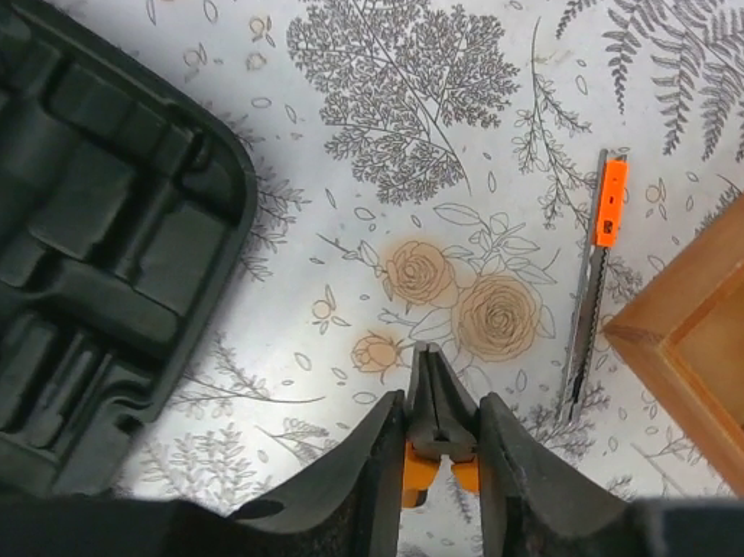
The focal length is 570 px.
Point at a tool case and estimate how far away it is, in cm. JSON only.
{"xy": [116, 189], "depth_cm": 19.7}
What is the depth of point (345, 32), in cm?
22.8
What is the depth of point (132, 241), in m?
0.20
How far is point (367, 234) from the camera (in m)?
0.24
